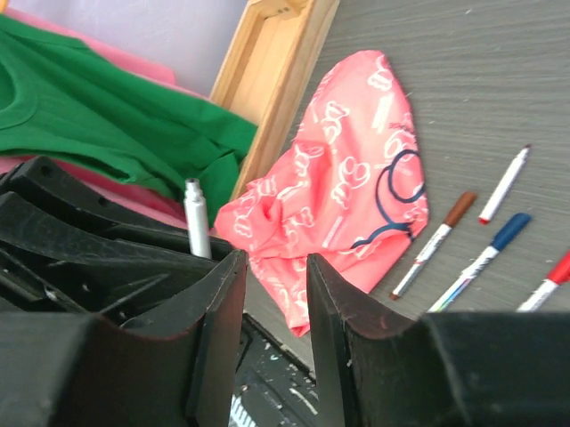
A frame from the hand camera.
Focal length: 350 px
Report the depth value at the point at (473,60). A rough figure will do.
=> about 41 centimetres
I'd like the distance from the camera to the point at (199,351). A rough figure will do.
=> about 7 centimetres
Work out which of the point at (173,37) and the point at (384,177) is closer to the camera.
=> the point at (384,177)
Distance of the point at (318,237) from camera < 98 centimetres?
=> yep
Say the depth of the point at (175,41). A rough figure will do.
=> about 73 centimetres
